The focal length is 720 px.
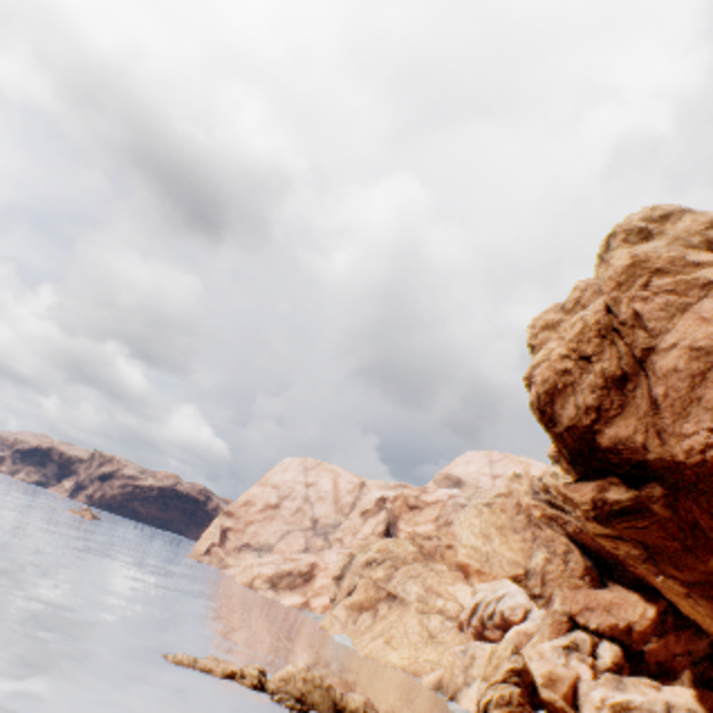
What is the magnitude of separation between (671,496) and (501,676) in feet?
108

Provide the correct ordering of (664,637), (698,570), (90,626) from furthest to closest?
(664,637), (90,626), (698,570)

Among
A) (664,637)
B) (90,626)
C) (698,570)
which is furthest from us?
(664,637)

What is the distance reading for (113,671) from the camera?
41086mm

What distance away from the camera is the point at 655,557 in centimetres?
4173

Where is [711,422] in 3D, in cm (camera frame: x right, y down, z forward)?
(1616, 332, 3530)

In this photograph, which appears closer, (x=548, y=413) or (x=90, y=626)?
(x=548, y=413)

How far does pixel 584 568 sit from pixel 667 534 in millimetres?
45469

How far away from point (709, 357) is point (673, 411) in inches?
117

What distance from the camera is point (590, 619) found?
71366mm

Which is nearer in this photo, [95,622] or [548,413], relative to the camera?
[548,413]

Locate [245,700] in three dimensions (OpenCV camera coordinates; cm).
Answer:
(-750, 2302, 4536)

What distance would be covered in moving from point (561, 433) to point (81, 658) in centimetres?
3208

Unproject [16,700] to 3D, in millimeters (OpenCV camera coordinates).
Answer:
(-16046, 16300, 30924)

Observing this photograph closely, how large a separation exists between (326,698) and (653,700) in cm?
3060

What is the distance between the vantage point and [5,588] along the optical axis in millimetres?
53069

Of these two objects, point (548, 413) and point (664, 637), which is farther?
point (664, 637)

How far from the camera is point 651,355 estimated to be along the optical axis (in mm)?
38996

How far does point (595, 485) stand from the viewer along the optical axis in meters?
41.4

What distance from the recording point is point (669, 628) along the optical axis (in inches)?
2863

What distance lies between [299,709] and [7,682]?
69.8 ft

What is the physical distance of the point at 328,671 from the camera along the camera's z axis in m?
66.3

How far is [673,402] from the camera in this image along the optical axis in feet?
122
